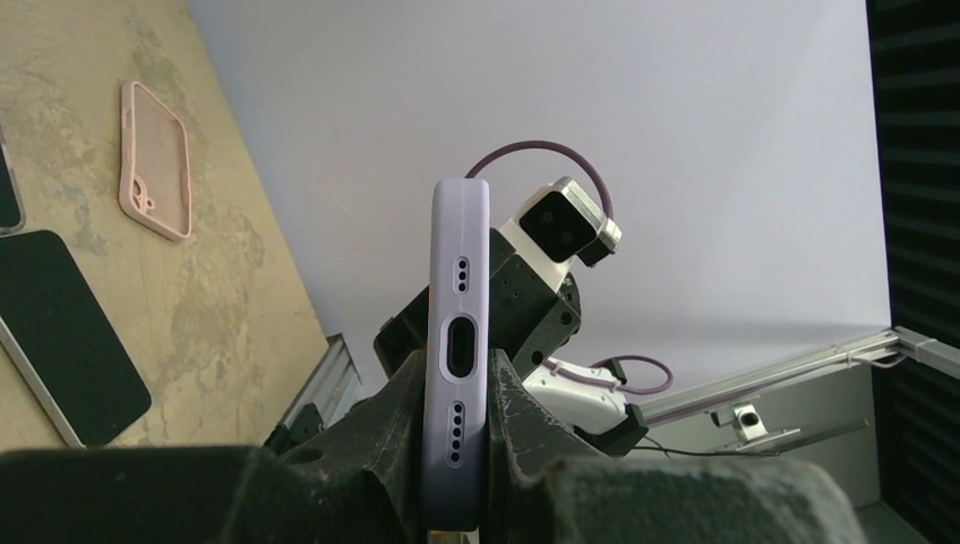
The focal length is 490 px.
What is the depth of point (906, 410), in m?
2.556
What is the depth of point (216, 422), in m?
0.451
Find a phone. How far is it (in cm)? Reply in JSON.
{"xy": [58, 337], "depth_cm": 31.1}
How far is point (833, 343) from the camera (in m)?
0.845
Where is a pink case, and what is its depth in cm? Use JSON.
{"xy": [154, 170], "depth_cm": 46.7}
